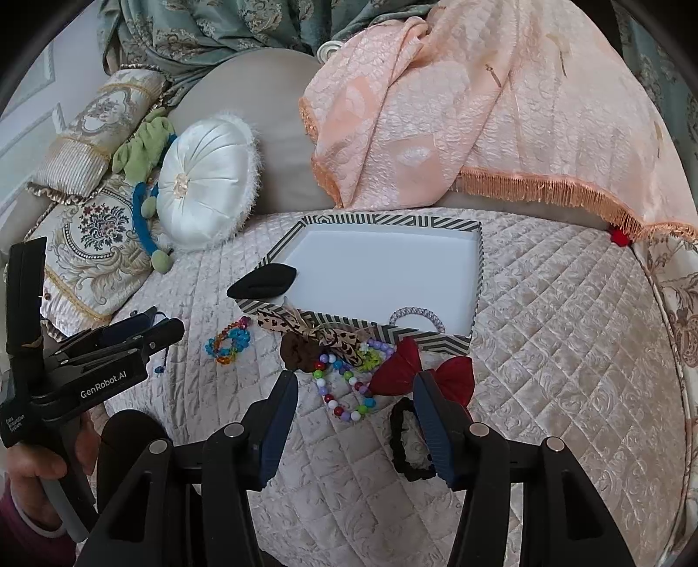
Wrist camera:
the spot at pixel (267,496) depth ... 20.4 centimetres
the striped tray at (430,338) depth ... 25.9 centimetres
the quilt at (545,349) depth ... 24.1 centimetres
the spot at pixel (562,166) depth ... 31.1 centimetres
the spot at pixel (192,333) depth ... 39.4 centimetres
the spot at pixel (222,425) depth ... 26.6 centimetres
